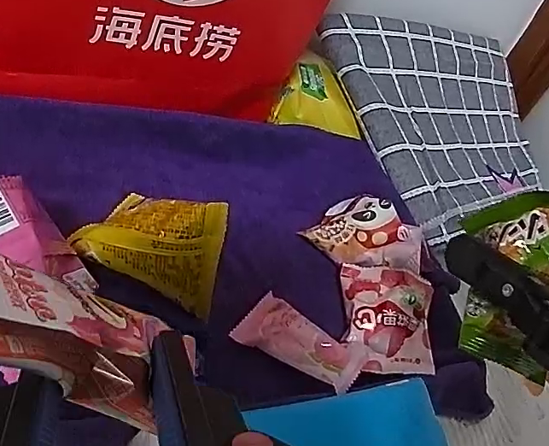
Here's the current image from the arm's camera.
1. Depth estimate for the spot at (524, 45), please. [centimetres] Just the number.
66.9
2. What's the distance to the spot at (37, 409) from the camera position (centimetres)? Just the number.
7.9
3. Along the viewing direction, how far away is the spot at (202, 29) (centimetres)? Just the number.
31.2
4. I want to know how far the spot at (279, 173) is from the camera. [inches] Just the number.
15.8
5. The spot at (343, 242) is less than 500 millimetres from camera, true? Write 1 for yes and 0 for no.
1
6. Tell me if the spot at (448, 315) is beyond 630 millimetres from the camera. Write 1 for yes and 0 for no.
0
